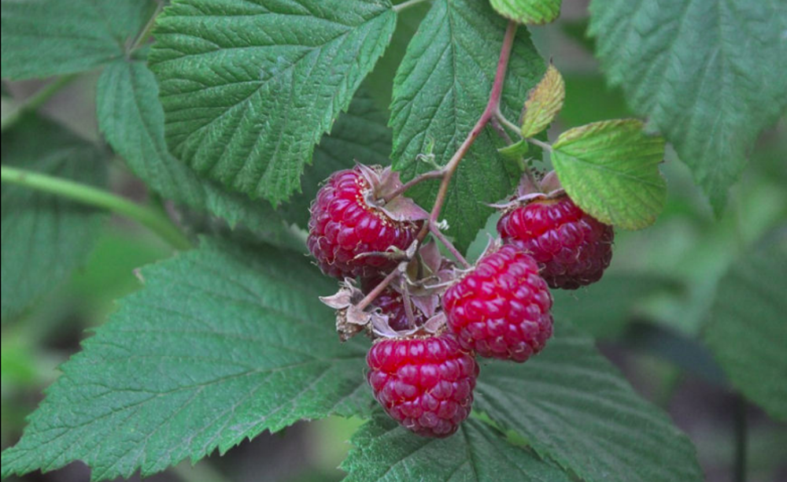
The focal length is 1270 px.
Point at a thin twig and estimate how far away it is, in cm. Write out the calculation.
Pixel: (415, 182)
Edge pixels: (383, 198), (442, 169)
Span in the image = sqrt((442 - 383)**2 + (198 - 169)**2) = 66 px
Real span ~ 1.1 cm
Depth = focal length * real span / span in the image = 1270 * 1.1 / 66 = 21.2 cm
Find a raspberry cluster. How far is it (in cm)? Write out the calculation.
Pixel: (440, 293)
Edge pixels: (324, 298), (600, 274)
Span in the image = sqrt((600 - 324)**2 + (298 - 274)**2) = 277 px
Real span ~ 4.7 cm
Depth = focal length * real span / span in the image = 1270 * 4.7 / 277 = 21.5 cm
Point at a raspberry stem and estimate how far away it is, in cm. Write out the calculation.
Pixel: (453, 165)
Edge pixels: (363, 307), (517, 26)
Span in the image = sqrt((517 - 363)**2 + (307 - 26)**2) = 320 px
Real span ~ 5.5 cm
Depth = focal length * real span / span in the image = 1270 * 5.5 / 320 = 21.8 cm
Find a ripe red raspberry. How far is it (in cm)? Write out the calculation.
Pixel: (501, 306)
Edge pixels: (500, 357), (504, 246)
Span in the image = sqrt((504 - 500)**2 + (357 - 246)**2) = 111 px
Real span ~ 1.8 cm
Depth = focal length * real span / span in the image = 1270 * 1.8 / 111 = 20.6 cm
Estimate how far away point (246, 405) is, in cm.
23.9
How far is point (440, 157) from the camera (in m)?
0.22
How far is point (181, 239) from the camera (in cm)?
30.4
